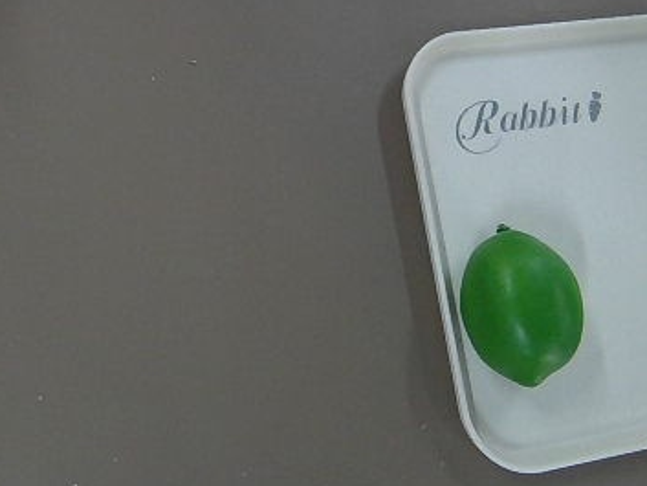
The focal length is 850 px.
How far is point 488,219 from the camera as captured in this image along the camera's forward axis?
0.444 m

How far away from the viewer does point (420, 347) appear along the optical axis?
428 millimetres

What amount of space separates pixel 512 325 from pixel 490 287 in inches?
0.78

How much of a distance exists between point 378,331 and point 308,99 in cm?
11.9

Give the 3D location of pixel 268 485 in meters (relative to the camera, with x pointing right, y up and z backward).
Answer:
(-0.026, -0.111, -0.402)

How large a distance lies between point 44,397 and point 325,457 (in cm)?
13.2

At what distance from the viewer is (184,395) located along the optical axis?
0.395 m

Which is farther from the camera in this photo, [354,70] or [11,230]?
[354,70]

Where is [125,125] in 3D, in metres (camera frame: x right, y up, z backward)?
(-0.095, 0.056, -0.400)

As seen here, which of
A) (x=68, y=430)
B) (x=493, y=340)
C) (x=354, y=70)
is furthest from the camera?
(x=354, y=70)

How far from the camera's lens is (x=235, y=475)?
1.306 ft

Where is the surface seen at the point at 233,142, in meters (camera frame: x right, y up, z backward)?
(-0.044, 0.049, -0.413)

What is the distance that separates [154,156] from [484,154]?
17.0 cm

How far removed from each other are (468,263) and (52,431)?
0.685ft

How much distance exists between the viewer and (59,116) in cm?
39.2

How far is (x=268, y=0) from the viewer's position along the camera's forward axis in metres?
0.426

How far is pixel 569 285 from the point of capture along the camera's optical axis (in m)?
0.408

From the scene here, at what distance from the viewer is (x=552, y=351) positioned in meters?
0.401

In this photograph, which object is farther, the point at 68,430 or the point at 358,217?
the point at 358,217

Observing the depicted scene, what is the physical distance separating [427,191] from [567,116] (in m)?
0.094

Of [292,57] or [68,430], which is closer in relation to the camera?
[68,430]

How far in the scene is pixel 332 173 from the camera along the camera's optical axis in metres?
0.425

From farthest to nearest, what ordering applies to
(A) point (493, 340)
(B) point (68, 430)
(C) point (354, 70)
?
(C) point (354, 70), (A) point (493, 340), (B) point (68, 430)
